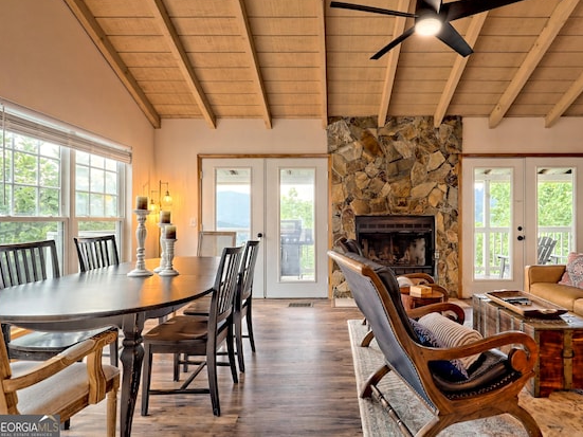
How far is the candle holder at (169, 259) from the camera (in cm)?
263.9
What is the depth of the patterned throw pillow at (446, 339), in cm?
195.3
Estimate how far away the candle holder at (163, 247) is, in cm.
267.6
